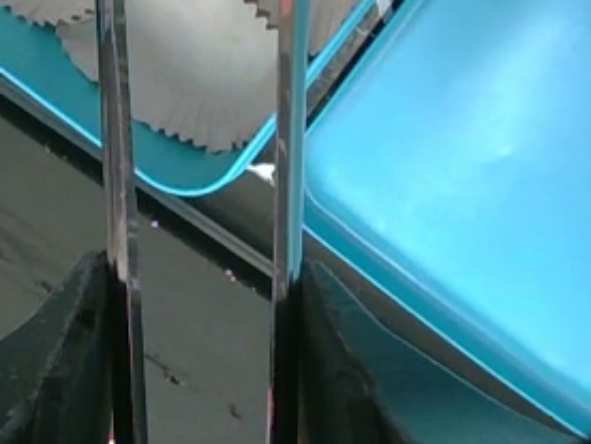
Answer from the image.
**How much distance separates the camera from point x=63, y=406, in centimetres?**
8.8 centimetres

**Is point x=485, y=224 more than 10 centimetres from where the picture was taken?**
yes

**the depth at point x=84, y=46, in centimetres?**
26.3 centimetres

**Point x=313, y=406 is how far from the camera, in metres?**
0.126 metres

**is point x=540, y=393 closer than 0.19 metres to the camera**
no

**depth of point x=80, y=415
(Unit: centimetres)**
9.8 centimetres

